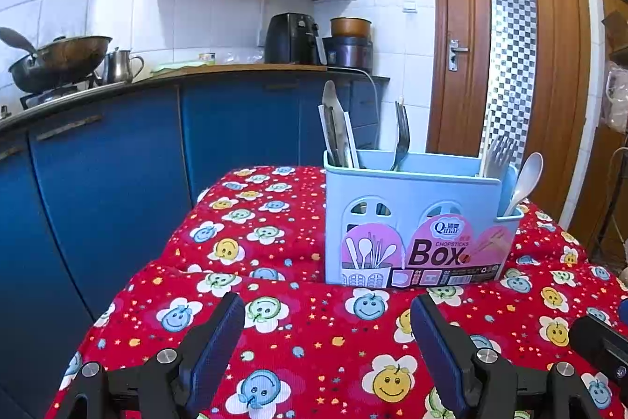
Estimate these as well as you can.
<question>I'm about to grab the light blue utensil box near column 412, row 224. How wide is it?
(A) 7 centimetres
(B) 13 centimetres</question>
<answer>B</answer>
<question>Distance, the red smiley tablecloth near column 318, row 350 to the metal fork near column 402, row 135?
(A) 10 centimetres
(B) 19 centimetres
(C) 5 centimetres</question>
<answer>B</answer>
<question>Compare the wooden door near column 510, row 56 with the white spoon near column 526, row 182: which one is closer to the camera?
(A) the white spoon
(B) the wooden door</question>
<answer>A</answer>
